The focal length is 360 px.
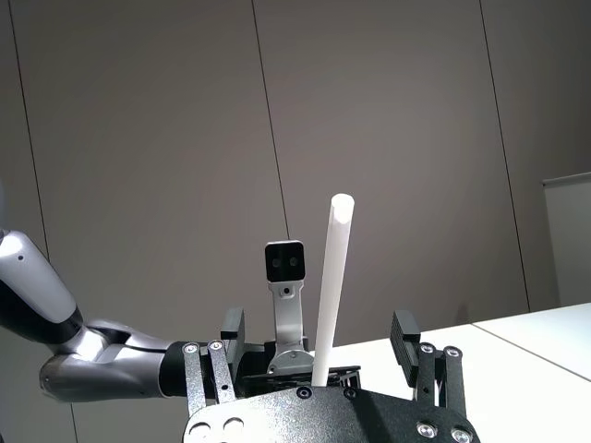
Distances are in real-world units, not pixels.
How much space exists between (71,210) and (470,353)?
1.53m

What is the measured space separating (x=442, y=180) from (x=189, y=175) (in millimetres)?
1125

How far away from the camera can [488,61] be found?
69.24 inches

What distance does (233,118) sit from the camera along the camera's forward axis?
1.60 metres

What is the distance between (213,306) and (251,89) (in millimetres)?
967

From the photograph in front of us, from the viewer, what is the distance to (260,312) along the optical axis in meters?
1.54

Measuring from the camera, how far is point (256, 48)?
64.41 inches

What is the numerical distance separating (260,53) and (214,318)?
1.19 metres

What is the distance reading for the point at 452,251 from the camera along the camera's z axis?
5.261ft

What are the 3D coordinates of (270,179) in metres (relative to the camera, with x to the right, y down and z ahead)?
(-0.119, -0.187, 1.589)

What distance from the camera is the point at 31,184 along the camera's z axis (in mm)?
1480

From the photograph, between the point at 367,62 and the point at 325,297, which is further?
the point at 367,62

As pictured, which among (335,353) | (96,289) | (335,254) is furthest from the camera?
(96,289)

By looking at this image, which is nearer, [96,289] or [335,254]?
[335,254]

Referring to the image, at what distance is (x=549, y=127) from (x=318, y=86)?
3.769ft

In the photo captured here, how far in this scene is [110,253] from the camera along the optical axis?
1494 millimetres

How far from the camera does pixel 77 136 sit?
4.978ft

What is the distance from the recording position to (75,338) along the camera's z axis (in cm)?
47.1

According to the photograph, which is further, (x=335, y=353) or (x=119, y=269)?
(x=119, y=269)

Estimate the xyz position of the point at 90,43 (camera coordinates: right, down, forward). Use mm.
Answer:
(-899, -775, 1557)

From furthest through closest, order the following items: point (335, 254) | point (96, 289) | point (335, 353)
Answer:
point (96, 289) > point (335, 353) > point (335, 254)

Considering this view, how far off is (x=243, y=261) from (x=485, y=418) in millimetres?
1139

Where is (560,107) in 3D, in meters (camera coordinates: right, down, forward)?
(1.295, -0.565, 1.765)
